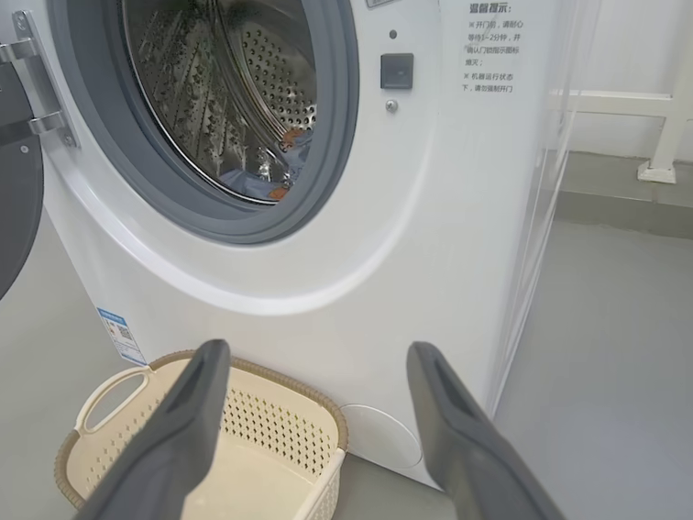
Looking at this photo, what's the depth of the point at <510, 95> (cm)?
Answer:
Looks like 26 centimetres.
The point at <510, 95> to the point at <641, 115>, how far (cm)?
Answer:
The distance is about 79 centimetres.
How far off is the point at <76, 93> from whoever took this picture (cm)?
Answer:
The point at <76, 93> sits about 43 centimetres away.
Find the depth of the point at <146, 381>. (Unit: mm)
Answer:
Close to 520 millimetres.
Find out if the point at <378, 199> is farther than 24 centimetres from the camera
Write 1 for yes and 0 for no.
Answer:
1
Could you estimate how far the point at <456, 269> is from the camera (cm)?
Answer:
I'd estimate 33 centimetres.
